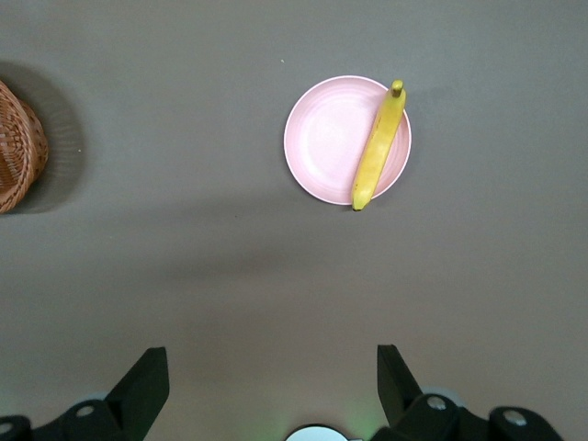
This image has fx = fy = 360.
Wrist-cam up/down from the tool axis toward the banana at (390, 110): Up
distance from camera to the banana: 20 inches
the banana left or right of hand: Right
